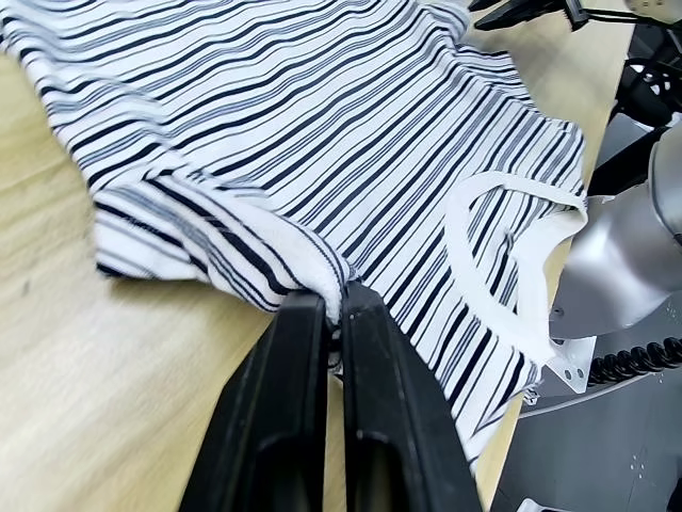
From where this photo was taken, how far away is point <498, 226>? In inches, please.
approximately 8.6 in
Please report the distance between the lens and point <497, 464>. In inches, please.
approximately 6.2 in
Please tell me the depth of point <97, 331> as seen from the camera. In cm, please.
approximately 11.5 cm
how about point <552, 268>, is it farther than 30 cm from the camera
no
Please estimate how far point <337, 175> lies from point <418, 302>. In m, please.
approximately 0.086 m
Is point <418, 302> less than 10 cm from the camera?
no
